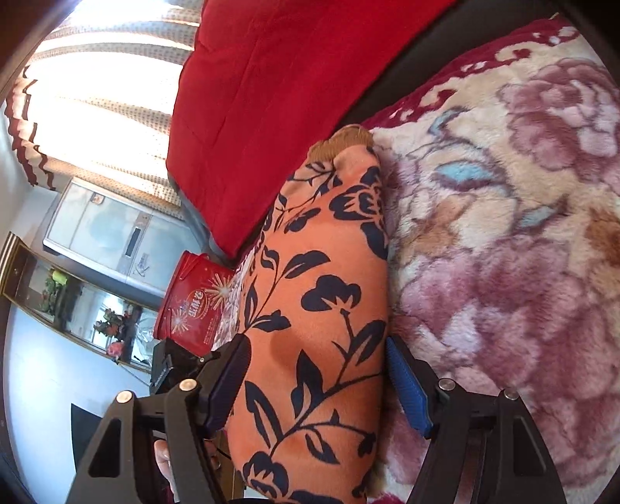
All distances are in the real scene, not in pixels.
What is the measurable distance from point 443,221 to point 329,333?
0.09 m

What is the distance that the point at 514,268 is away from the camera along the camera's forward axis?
7.9 cm

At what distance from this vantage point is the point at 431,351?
0.345ft

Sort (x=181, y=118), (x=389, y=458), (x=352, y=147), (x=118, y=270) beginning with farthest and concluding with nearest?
(x=118, y=270) > (x=181, y=118) > (x=352, y=147) > (x=389, y=458)

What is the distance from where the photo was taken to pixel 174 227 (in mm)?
1204

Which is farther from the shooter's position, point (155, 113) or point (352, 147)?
point (155, 113)

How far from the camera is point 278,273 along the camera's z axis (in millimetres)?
162

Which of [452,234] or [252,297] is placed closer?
[452,234]

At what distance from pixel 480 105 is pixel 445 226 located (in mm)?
107

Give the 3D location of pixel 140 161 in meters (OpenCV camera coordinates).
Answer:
(-0.873, -0.550, 0.852)

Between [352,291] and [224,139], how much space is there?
0.53 m

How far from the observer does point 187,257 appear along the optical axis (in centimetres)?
68.6

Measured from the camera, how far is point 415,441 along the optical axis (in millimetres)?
88

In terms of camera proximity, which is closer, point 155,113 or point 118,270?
point 155,113

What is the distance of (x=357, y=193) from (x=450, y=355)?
115 millimetres

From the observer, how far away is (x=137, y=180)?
968 mm

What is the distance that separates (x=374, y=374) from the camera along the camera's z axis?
0.11 m

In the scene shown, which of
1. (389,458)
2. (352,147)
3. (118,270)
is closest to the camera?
(389,458)

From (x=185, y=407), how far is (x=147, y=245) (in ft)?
4.67

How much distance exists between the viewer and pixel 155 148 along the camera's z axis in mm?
793

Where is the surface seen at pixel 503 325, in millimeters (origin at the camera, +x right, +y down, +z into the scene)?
(81, 23, 77)

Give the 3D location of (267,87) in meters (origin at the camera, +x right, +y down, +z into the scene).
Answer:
(-0.084, -0.333, 0.328)

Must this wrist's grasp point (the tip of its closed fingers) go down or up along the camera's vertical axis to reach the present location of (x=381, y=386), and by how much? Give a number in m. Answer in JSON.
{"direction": "down", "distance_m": 0.027}

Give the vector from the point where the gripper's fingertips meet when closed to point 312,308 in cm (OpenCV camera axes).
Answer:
(-0.2, -1.6, 0.0)

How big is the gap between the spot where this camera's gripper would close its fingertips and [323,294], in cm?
2.4

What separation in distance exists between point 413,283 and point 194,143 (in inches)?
26.57

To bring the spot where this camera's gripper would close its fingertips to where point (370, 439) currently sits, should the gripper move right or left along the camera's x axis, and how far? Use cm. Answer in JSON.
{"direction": "right", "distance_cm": 2.8}
